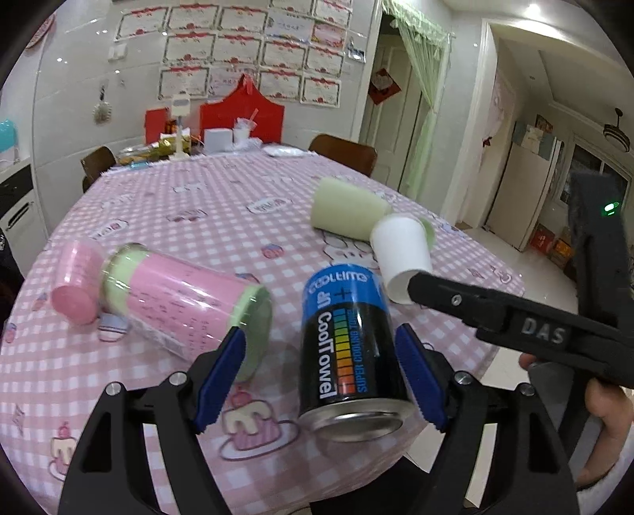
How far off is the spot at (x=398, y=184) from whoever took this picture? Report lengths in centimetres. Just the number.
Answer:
228.3
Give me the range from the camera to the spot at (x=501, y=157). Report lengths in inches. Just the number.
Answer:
89.4
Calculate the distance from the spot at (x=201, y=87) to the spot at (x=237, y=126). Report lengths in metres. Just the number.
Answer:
0.454
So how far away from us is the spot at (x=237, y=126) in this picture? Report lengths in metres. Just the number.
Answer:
0.829
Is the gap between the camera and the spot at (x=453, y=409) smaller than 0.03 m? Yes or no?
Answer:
No
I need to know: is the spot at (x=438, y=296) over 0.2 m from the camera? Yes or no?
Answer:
No
